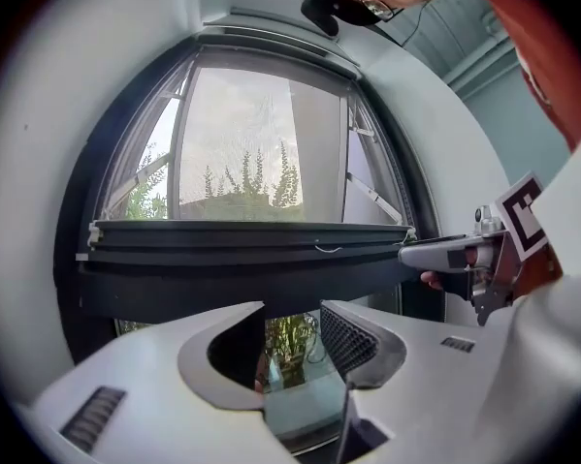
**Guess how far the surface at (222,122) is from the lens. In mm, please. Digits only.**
430

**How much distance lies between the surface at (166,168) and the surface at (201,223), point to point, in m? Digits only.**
0.405

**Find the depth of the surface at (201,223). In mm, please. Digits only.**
163

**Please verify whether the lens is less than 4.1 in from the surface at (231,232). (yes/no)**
no

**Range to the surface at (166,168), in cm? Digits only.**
36.9

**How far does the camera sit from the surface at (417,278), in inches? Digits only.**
12.1

